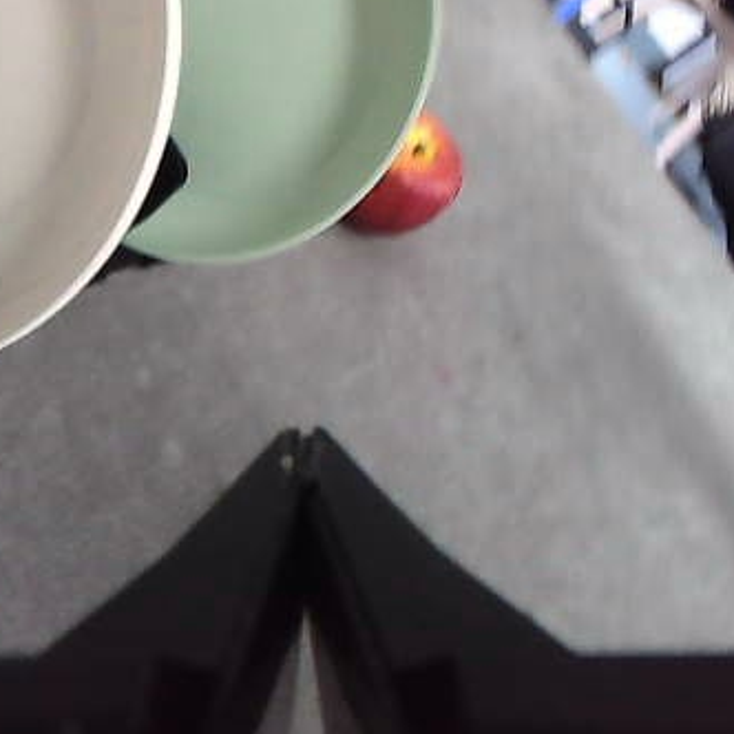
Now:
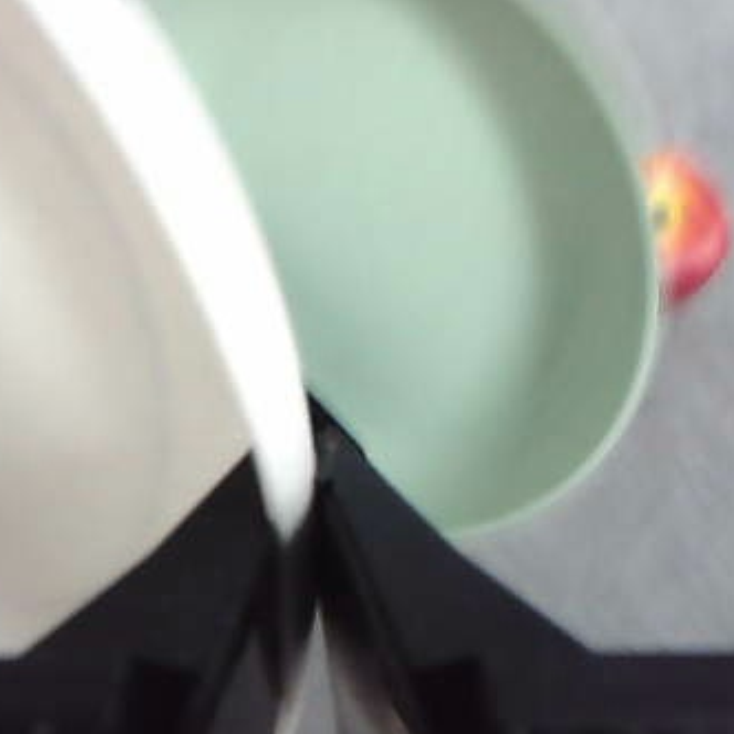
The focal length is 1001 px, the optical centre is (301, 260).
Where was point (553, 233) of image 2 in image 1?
[361, 44]
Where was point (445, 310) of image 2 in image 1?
[268, 98]
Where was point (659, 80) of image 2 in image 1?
[433, 109]
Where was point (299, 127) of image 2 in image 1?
out of view
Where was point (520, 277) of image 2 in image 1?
[330, 76]
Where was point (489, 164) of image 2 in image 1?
out of view
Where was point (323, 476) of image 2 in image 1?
on the gripper
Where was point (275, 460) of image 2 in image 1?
moved
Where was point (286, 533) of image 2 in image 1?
on the gripper
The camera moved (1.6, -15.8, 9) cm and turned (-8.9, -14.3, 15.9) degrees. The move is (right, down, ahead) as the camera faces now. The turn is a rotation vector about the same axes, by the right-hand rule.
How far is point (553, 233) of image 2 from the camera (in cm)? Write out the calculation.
In image 1: (361, 44)
Lens distortion: small
Without the rotation = (361, 44) rotated by (8.9, 14.3, -15.9) degrees = (536, -183)
Disparity in y = -183 − 233 = -416 px
Pixels from centre = -183 − 260 = -443 px
Depth = (focal length × move down − pixels from centre × move ahead) ÷ disparity = (1001 × (-15.8) − (-443) × 9) ÷ (-416) = (-15815.8 − (-3987)) ÷ (-416) = -11828.8 ÷ (-416) = 28.4 cm
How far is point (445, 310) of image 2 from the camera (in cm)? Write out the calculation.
In image 1: (268, 98)
Lens distortion: small
Without the rotation = (268, 98) rotated by (8.9, 14.3, -15.9) degrees = (453, -90)
Disparity in y = -90 − 310 = -400 px
Pixels from centre = -90 − 260 = -350 px
Depth = (focal length × move down − pixels from centre × move ahead) ÷ disparity = (1001 × (-15.8) − (-350) × 9) ÷ (-400) = (-15815.8 − (-3150)) ÷ (-400) = -12665.8 ÷ (-400) = 31.7 cm
